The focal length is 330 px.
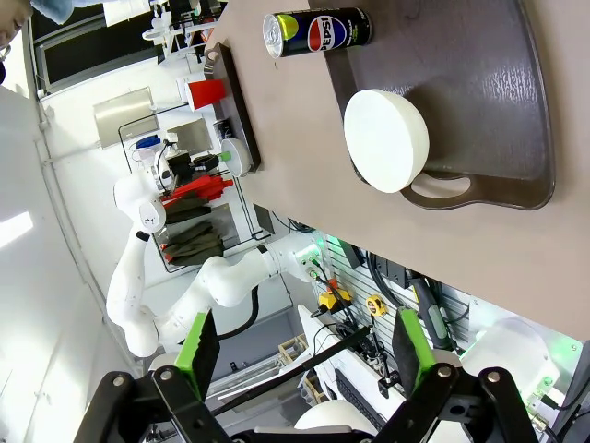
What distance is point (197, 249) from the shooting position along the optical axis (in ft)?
13.920

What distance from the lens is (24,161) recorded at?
2.412 m

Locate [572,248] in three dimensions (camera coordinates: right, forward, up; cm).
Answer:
(23.3, 21.8, -1.7)

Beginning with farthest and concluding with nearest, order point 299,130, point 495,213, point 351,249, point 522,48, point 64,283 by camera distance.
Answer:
point 64,283 → point 351,249 → point 299,130 → point 495,213 → point 522,48

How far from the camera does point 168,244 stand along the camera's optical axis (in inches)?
160.12

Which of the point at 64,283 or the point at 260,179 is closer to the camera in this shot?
the point at 260,179

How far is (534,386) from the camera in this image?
1.216 feet

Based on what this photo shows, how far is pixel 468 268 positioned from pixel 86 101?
3897mm

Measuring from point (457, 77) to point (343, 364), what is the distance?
3.559 ft

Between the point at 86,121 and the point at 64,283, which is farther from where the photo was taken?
the point at 86,121

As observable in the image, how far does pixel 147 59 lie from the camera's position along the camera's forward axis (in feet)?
10.370

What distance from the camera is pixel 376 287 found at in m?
0.868

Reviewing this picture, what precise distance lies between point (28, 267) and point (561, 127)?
10.351 ft

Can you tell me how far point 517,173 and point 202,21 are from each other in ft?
9.365

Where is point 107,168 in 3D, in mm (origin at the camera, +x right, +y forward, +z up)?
(-2109, 3221, 660)

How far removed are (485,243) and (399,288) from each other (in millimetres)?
471

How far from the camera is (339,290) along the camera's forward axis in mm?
1050

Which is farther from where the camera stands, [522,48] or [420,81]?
[420,81]

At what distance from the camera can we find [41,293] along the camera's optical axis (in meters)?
2.227

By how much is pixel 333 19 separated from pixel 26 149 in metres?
3.546

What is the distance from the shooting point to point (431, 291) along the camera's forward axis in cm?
63.3

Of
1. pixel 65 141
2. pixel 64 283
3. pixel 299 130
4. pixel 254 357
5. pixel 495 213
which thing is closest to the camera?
pixel 495 213

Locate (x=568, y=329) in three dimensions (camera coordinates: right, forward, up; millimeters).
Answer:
(259, 238, -97)
